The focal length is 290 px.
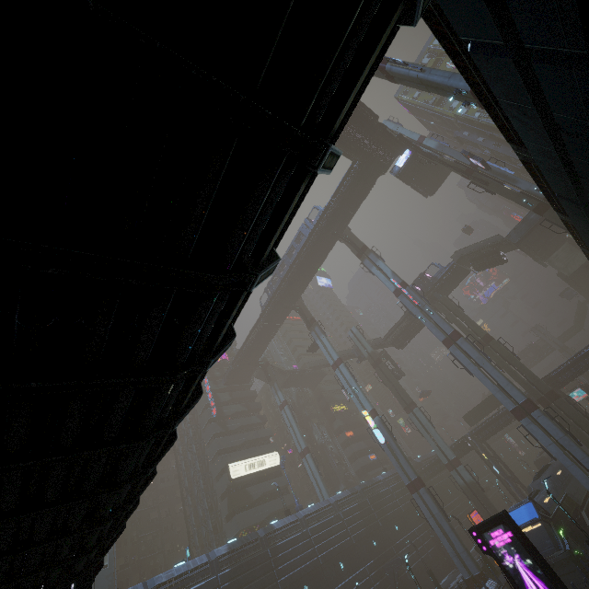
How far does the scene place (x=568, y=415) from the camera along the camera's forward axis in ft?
110

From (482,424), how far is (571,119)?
53514 mm

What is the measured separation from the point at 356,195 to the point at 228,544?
152 feet

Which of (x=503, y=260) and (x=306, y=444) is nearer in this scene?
(x=503, y=260)

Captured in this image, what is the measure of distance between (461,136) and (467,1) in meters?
58.6

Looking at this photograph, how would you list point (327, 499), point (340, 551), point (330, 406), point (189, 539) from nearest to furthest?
point (340, 551) → point (327, 499) → point (189, 539) → point (330, 406)

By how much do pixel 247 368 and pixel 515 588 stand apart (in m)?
51.3

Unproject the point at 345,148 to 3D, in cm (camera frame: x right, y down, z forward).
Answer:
(650, -1856, 3747)

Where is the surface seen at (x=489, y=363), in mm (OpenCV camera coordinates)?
(20241, 7130, 30625)

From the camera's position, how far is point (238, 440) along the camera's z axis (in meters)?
53.9

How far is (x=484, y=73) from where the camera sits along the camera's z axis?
4.39 m

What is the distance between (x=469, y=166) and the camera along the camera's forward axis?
34906 millimetres

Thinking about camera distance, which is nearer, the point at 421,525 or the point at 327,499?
the point at 327,499

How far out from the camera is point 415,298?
37.5 meters

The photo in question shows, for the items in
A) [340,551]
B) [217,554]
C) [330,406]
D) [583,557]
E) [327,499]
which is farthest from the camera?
[330,406]

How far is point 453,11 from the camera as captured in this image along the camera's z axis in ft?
11.6

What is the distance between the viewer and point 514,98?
178 inches

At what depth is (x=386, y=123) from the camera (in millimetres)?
44625

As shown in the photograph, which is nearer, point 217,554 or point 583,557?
point 583,557

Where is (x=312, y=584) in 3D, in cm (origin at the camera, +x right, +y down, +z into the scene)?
(198, 3198, 3244)

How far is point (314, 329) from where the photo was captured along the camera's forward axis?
51531 mm

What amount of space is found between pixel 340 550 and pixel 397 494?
1555cm

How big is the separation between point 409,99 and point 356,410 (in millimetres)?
69318
